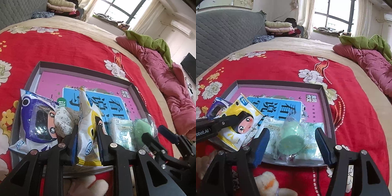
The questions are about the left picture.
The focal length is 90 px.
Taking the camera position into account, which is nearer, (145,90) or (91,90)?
(91,90)

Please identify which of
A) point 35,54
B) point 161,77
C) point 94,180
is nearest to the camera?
point 94,180

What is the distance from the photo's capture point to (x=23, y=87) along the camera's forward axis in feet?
0.468

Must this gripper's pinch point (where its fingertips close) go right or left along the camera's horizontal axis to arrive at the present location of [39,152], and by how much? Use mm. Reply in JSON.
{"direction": "left", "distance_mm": 36}

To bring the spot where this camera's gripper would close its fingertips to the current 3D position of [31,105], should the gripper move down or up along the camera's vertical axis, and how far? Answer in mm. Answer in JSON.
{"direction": "up", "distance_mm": 33}

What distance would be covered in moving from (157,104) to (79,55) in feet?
1.349

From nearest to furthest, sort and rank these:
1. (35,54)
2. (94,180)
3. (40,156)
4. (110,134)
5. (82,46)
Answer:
1. (40,156)
2. (94,180)
3. (110,134)
4. (35,54)
5. (82,46)

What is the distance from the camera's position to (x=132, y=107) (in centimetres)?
27.1

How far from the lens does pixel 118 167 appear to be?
5.0cm

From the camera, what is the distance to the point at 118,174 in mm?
43

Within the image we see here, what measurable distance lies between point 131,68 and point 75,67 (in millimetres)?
374

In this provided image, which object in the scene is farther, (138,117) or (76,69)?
(138,117)

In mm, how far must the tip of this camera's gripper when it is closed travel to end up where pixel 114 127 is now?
55

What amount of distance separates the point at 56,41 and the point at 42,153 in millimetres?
379

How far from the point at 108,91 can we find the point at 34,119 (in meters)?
0.209

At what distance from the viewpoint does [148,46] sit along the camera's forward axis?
784 mm

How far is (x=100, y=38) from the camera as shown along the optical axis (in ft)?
2.152

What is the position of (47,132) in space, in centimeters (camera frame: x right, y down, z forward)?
(-5.8, 4.0, 9.1)

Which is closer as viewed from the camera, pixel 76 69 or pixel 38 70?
pixel 38 70

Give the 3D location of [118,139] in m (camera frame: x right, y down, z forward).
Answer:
(0.036, 0.070, 0.146)

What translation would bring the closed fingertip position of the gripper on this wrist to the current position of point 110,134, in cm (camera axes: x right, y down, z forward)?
(3.7, 2.3, 2.9)

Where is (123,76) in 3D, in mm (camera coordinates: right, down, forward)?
(110, -92, 376)

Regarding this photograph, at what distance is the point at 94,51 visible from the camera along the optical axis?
0.387m

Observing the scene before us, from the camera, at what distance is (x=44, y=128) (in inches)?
3.62

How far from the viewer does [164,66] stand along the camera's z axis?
28.28 inches

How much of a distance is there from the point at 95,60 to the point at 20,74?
0.870ft

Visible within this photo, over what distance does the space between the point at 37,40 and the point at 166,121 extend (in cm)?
69.3
